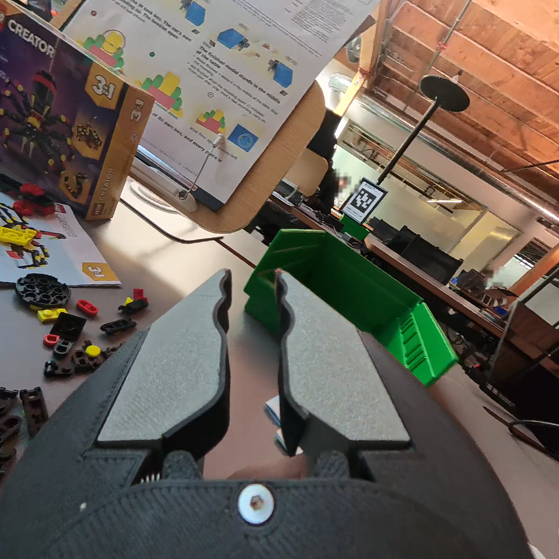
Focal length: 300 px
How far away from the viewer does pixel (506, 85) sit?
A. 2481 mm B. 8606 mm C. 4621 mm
C
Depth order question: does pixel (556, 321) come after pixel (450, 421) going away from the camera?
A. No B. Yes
B
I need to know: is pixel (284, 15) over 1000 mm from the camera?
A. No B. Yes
A
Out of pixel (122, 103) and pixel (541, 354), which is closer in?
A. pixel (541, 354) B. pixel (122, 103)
B
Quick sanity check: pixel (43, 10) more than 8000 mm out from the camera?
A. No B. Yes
A
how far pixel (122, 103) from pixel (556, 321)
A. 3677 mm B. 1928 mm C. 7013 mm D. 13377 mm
C
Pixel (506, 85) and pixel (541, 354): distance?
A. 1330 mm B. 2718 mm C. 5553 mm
C
